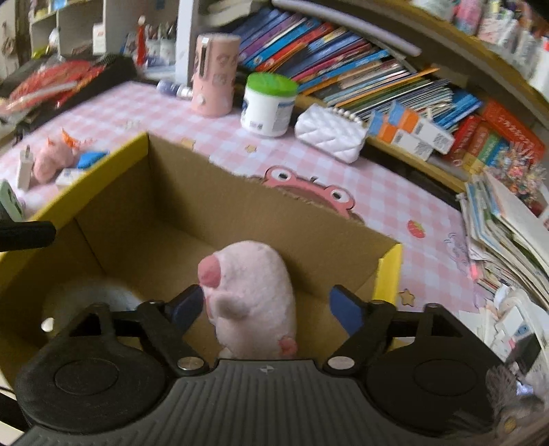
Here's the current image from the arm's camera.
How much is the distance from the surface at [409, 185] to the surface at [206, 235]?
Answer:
Estimated: 0.406 m.
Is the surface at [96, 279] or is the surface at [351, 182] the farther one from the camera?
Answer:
Probably the surface at [351, 182].
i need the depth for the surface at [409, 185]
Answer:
Looks like 0.450 m.
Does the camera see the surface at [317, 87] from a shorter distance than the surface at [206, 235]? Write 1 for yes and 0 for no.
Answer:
0
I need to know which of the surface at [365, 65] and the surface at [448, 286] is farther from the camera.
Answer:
The more distant is the surface at [365, 65].
